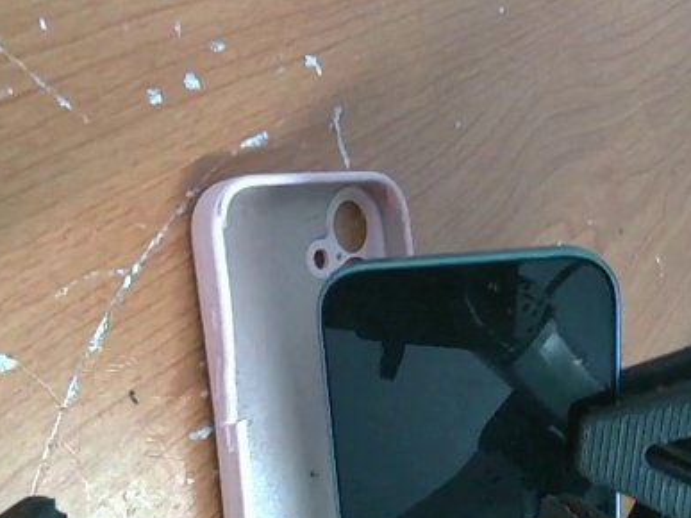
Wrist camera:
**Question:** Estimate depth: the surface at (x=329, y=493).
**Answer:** I'd say 21.1 cm.

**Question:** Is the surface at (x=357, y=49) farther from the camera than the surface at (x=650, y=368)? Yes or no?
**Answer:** yes

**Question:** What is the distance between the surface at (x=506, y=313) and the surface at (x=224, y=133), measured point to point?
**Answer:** Looks like 8.7 cm.

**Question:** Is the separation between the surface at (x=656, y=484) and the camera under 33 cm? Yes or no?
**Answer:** yes

